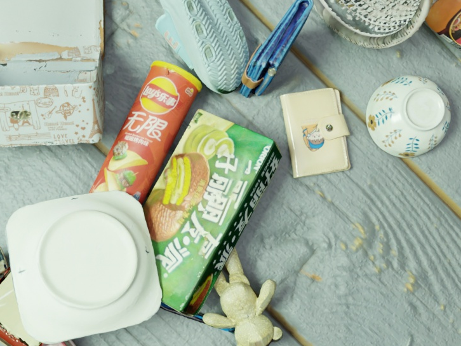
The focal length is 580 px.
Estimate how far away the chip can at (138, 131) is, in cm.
74.7
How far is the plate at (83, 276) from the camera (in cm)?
65.7
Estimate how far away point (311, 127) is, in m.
0.782
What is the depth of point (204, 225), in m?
0.705
